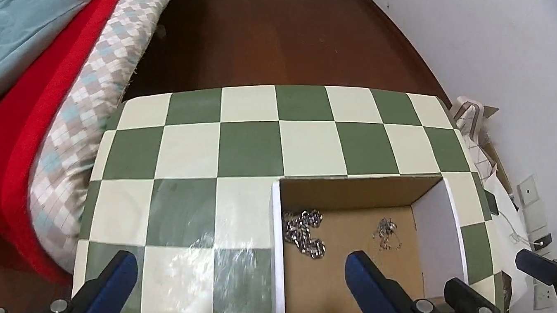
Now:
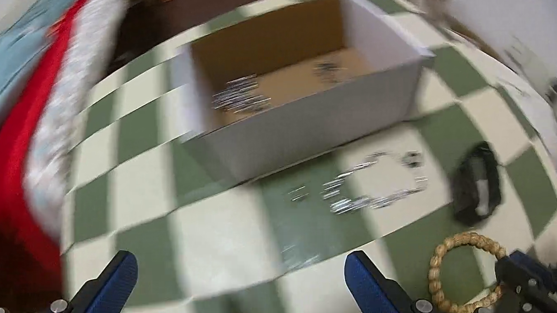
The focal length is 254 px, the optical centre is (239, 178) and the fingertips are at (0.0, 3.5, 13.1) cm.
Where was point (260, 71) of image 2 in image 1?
[327, 207]
